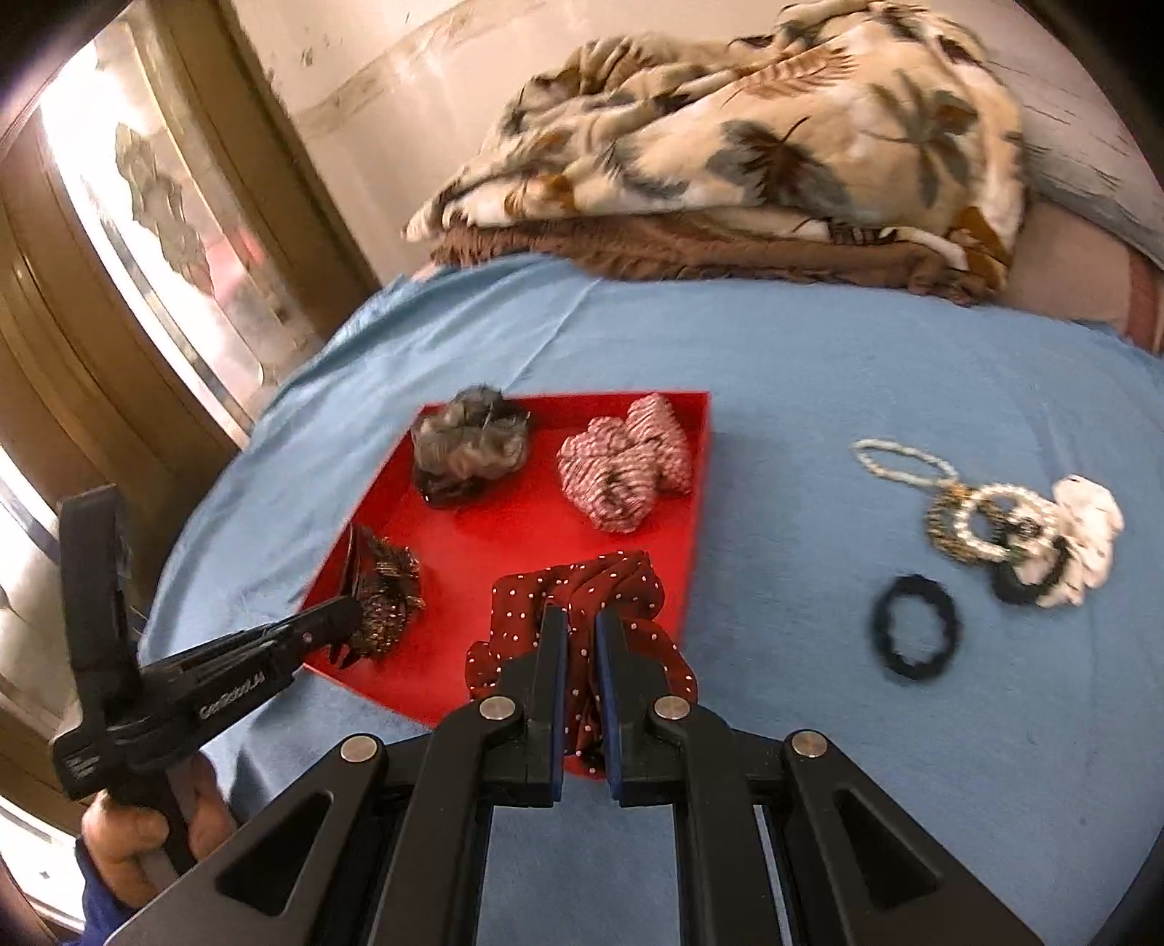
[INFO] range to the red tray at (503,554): 28 centimetres
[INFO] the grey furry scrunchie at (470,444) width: 9 centimetres
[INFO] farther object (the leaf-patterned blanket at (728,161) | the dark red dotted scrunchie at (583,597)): The leaf-patterned blanket
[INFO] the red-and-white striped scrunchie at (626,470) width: 8 centimetres
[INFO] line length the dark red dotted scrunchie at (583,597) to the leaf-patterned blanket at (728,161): 45 centimetres
